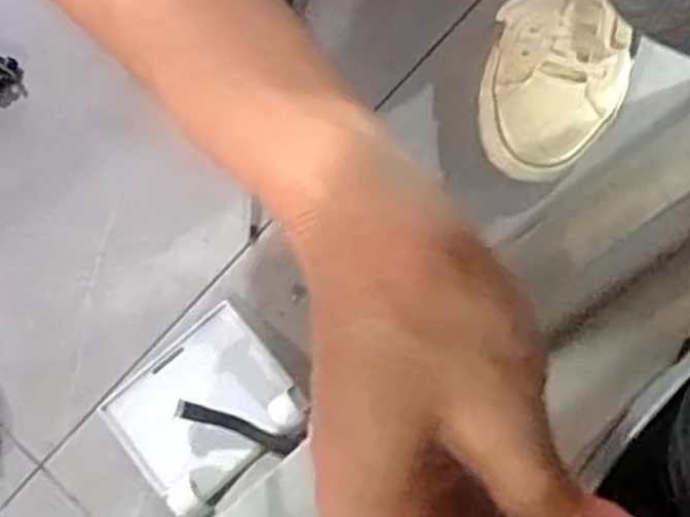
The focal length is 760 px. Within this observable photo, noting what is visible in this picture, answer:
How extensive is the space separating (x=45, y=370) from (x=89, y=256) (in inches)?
3.33

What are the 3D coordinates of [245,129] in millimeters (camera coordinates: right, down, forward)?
(-27, -34, 200)

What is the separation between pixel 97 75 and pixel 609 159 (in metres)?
0.383

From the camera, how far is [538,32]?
0.522m

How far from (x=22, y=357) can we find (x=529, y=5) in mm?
425

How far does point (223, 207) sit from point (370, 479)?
1.264 ft

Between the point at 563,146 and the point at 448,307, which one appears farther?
the point at 563,146

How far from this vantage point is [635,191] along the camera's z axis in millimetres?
550

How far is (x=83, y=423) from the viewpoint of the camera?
0.532 m

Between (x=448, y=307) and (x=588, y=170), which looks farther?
(x=588, y=170)

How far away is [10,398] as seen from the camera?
0.518 metres

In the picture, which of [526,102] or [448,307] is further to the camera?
[526,102]

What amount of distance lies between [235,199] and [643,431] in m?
0.338

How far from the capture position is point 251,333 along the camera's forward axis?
0.549 meters

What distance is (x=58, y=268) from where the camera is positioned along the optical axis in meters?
0.536

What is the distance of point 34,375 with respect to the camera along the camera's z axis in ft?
1.716

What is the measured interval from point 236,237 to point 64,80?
17.6 cm

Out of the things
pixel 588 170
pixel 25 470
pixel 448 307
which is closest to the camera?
pixel 448 307

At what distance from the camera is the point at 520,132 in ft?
1.761

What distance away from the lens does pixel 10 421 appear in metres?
0.519

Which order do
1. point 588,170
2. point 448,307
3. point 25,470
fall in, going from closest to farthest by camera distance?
point 448,307 < point 25,470 < point 588,170

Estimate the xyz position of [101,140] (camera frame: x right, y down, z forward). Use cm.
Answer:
(-18.5, -8.9, 55.4)

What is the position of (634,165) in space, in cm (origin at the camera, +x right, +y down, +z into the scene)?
(20.0, -6.8, 56.5)
